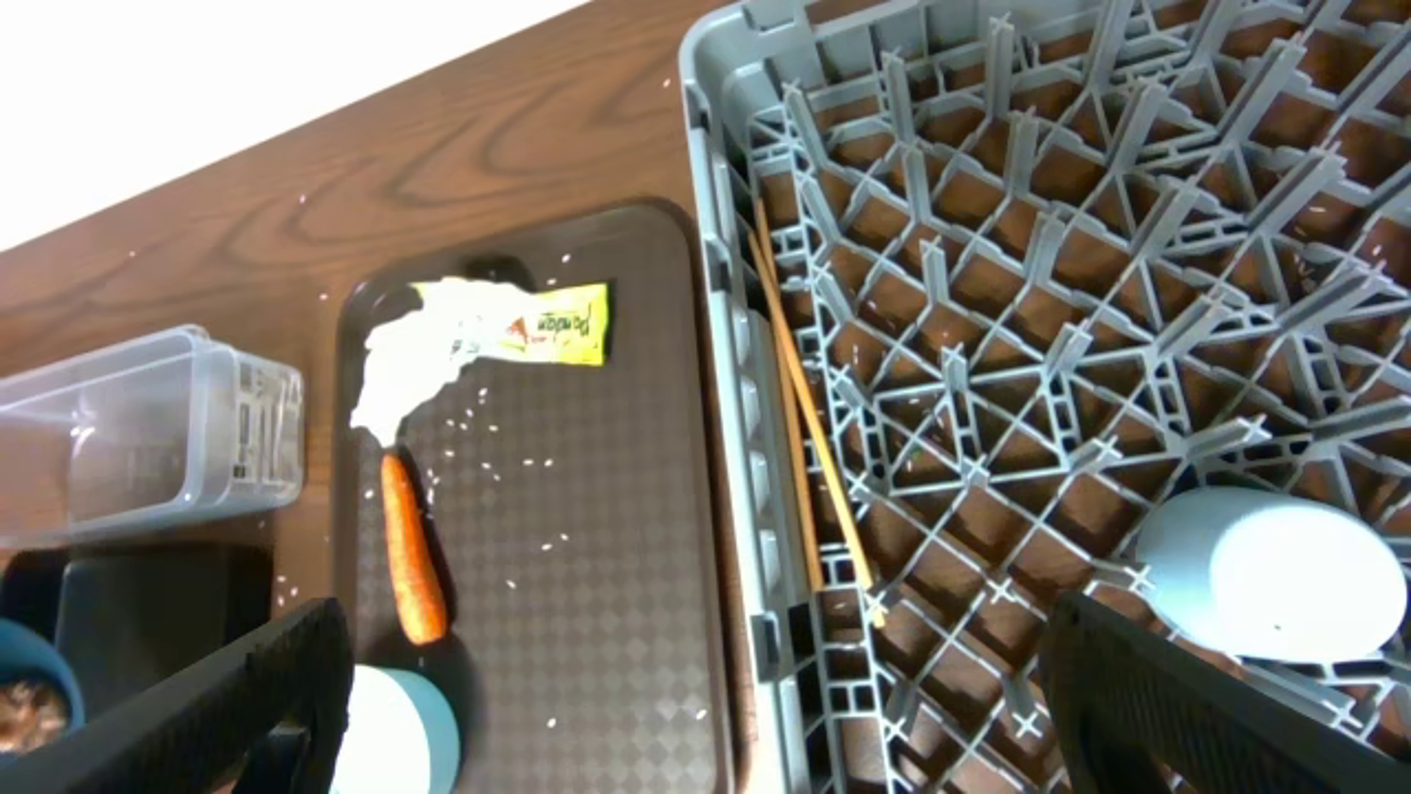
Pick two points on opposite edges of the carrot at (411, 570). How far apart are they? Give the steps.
Real span ≈ 13.5 cm
Opposite edges: (383, 457), (429, 639)
Apparent span = √((429 − 383)² + (639 − 457)²) = 188 px
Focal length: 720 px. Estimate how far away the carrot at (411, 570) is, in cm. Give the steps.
Depth = focal length × real span ÷ apparent span = 720 × 13.5 ÷ 188 = 51.7 cm
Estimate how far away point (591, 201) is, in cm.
52.2
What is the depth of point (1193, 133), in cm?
37.8
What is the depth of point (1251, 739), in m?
0.061
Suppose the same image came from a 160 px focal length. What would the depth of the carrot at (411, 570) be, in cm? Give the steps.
Depth = focal length × real span ÷ apparent span = 160 × 13.5 ÷ 188 = 11.5 cm
